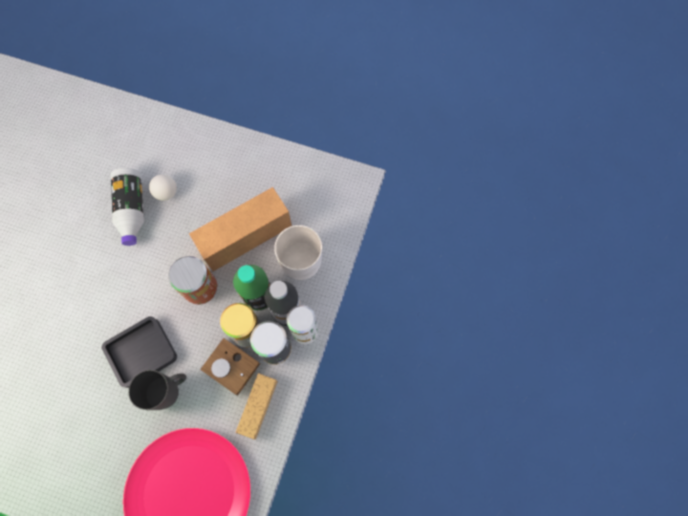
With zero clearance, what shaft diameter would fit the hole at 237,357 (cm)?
2 centimeters
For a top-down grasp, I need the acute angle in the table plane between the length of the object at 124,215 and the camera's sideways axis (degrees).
81°
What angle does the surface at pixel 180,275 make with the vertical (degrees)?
90°
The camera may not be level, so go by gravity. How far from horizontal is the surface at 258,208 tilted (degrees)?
0°
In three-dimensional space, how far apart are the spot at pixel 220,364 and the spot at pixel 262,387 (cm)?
9 centimeters
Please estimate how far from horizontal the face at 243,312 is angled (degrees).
0°
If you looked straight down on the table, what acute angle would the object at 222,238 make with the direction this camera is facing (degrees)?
56°
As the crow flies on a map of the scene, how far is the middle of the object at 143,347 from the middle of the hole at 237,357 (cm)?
20 centimeters
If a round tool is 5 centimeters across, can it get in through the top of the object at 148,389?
yes
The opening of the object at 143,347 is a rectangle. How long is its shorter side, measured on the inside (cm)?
9 centimeters
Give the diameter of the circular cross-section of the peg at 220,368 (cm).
4 centimeters
